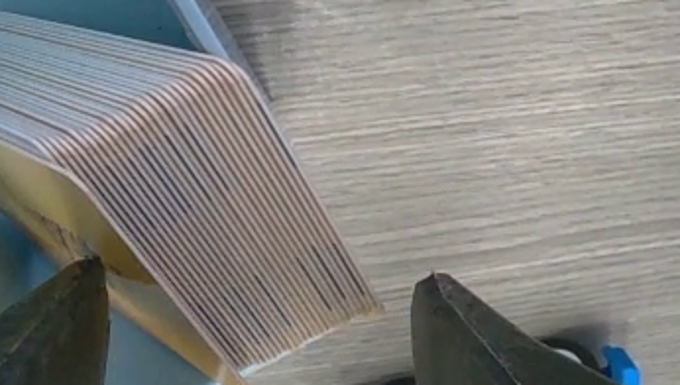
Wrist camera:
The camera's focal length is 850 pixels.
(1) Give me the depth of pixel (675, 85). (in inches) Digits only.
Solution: 9.1
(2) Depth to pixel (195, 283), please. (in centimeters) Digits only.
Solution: 11.9
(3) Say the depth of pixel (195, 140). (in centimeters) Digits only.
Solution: 11.0
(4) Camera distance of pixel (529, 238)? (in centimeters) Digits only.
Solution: 25.0
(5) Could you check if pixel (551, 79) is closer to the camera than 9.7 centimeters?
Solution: No
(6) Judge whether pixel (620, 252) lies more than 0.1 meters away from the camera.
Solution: Yes
